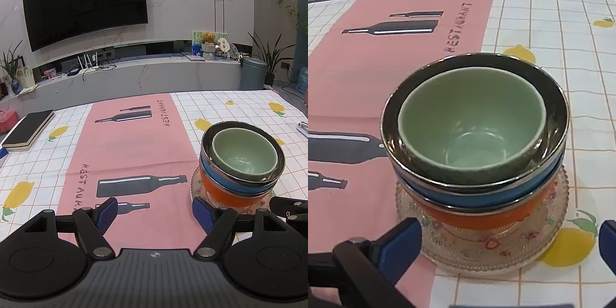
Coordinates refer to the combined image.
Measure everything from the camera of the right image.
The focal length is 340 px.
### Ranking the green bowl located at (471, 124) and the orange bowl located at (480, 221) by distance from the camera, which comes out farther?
the green bowl

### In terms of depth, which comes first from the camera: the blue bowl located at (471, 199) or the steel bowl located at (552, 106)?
the blue bowl

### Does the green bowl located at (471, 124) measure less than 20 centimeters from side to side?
yes

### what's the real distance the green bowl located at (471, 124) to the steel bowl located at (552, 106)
6.9 centimeters

